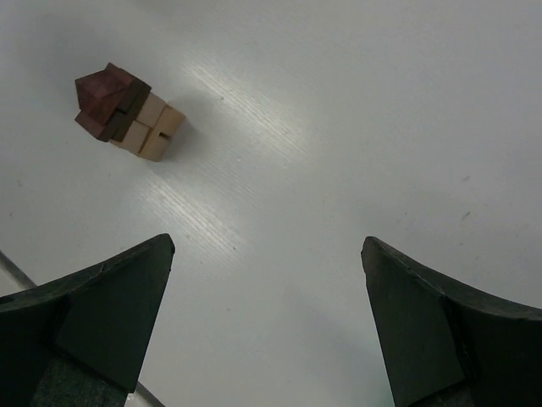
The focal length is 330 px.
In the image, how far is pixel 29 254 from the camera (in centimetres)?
41.2

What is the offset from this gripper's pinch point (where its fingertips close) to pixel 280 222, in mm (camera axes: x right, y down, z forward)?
(8, 4, 210)

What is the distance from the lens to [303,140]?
358mm

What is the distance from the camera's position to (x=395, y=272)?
0.349 feet

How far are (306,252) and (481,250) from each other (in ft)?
0.569

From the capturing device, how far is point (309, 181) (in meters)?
0.355

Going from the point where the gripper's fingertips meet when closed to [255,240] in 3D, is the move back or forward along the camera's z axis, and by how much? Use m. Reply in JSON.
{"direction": "forward", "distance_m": 0.214}

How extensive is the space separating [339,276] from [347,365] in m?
0.092

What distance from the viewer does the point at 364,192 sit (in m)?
0.346

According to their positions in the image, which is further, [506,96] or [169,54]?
[169,54]

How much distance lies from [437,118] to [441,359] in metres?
0.312

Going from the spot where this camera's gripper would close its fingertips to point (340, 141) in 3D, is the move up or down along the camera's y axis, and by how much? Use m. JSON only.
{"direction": "up", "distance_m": 0.082}

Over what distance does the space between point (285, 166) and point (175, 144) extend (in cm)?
13.1

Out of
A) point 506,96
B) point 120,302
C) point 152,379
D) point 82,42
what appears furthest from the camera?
point 82,42

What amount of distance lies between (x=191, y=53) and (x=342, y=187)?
0.231 metres

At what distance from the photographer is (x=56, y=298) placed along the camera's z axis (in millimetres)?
79

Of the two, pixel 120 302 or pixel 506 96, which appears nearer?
pixel 120 302

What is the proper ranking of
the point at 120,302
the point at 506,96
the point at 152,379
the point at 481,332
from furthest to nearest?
the point at 152,379 → the point at 506,96 → the point at 120,302 → the point at 481,332

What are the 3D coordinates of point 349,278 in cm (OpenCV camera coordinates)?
(7.4, 8.0, 34.6)

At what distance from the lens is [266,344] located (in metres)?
0.358

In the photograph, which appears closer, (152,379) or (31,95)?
(152,379)

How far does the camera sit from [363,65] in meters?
0.349

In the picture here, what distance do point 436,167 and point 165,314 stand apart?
1.097 ft

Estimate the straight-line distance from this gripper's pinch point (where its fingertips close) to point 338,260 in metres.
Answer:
0.215

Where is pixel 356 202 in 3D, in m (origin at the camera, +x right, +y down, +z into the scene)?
(0.082, 0.000, 0.347)

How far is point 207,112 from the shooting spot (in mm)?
377

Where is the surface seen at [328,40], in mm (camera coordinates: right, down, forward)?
(54, -174, 356)
